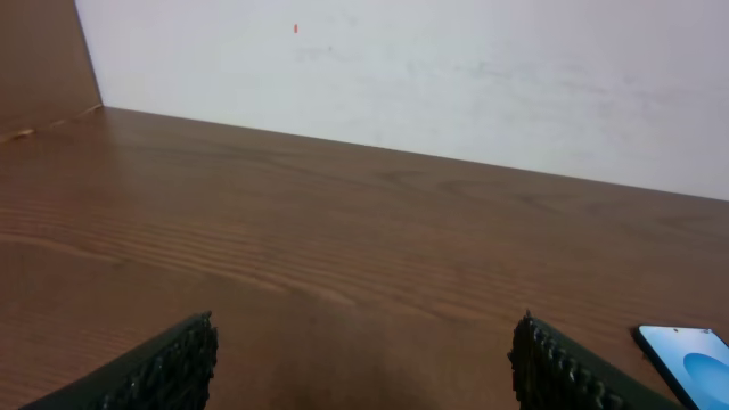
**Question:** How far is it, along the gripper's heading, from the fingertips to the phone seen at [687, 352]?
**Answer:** 14.8 cm or so.

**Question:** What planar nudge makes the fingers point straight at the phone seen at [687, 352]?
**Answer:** Approximately 26.4 cm to the right and 17.0 cm down.

